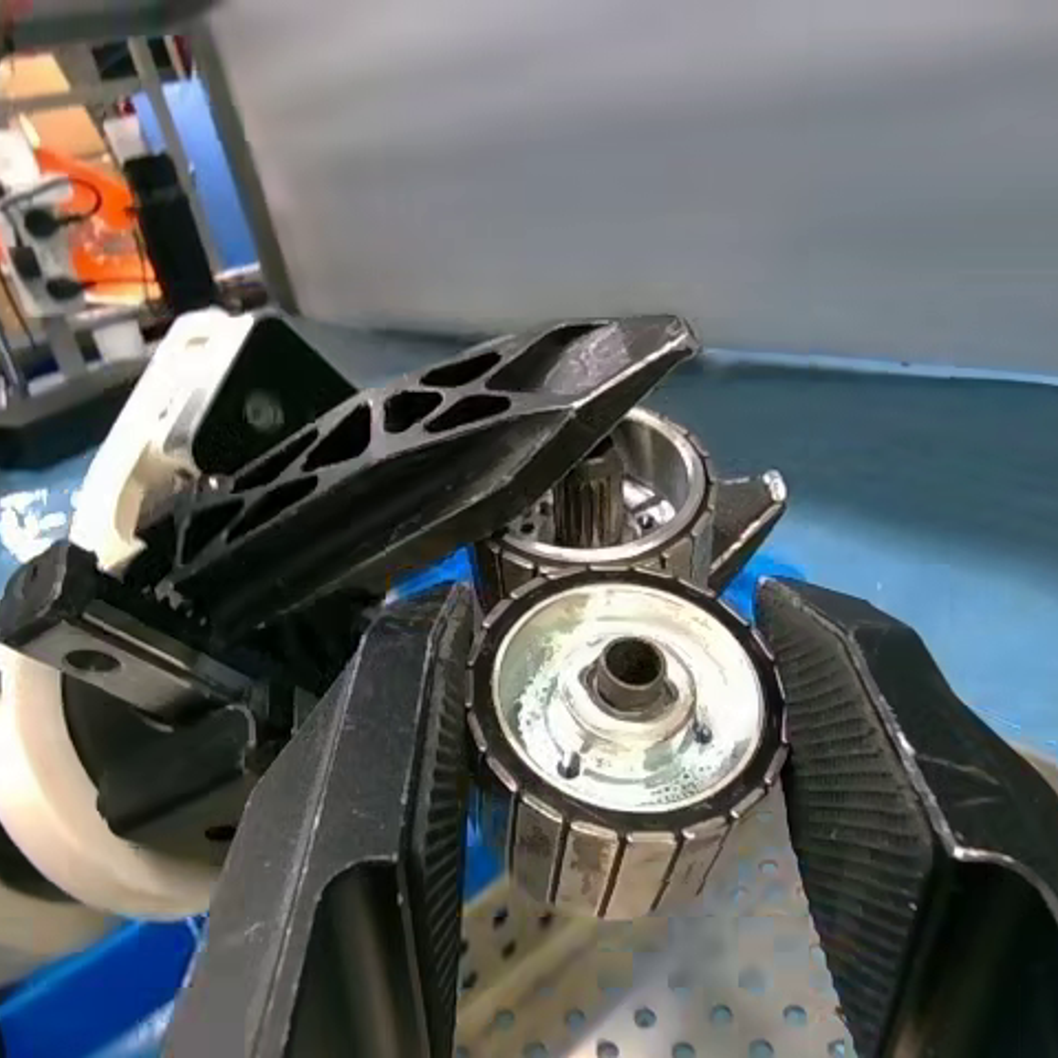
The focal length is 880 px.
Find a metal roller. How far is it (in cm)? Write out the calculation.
Pixel: (622, 693)
Edges: (617, 572), (635, 915)
Span in the image = sqrt((635 - 617)**2 + (915 - 572)**2) = 343 px
Real span ~ 3.5 cm
Depth = focal length * real span / span in the image = 880 * 3.5 / 343 = 9.0 cm
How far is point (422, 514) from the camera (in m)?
0.10
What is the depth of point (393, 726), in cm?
7.1
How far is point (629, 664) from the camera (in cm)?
8.8
